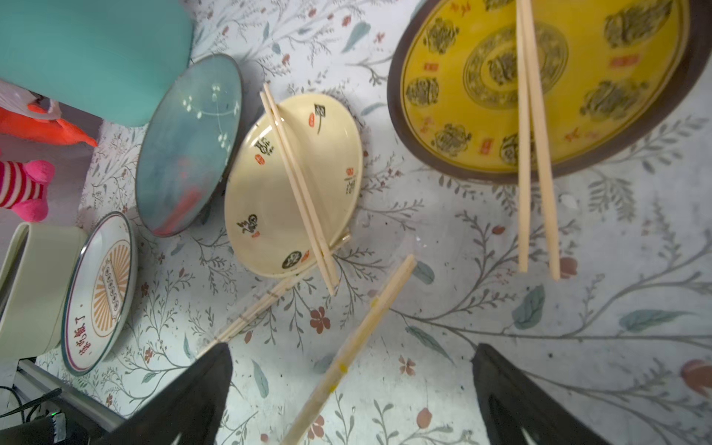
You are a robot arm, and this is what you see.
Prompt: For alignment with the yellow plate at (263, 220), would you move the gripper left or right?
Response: left

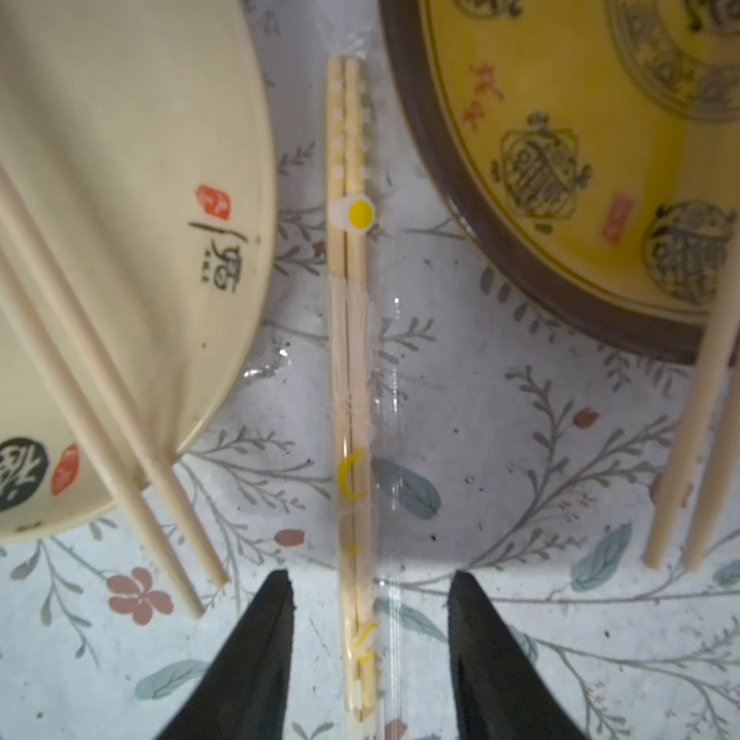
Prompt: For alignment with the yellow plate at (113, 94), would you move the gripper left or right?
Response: left

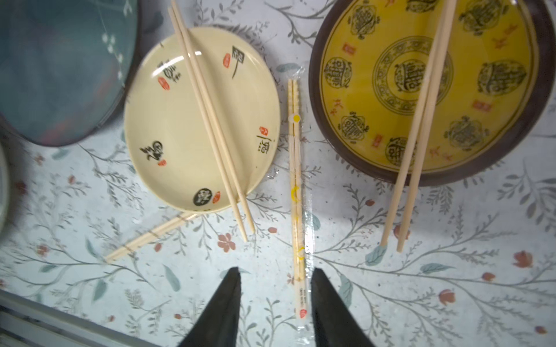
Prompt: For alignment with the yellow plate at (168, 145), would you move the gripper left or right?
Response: left

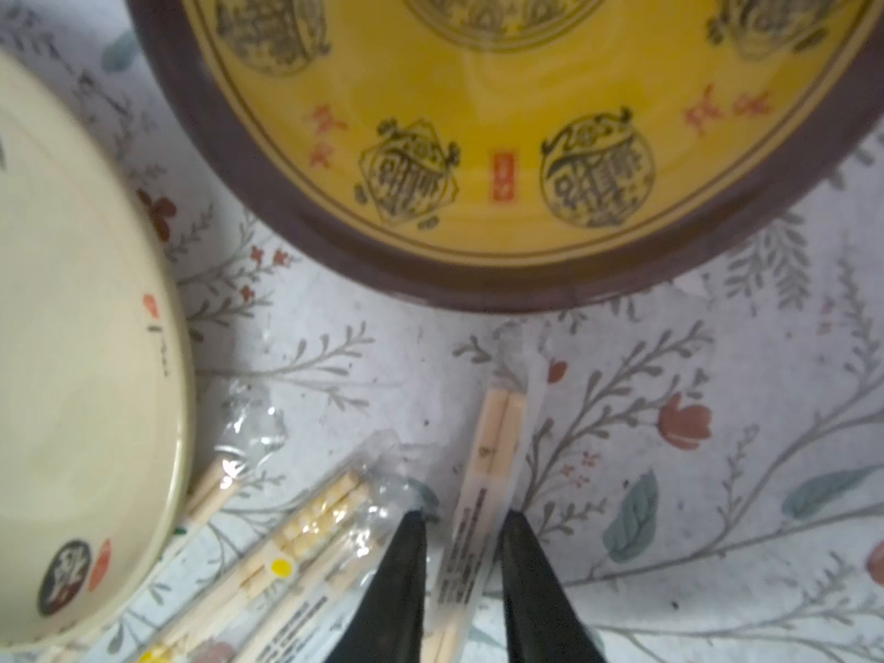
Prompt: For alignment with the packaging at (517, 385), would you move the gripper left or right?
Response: right

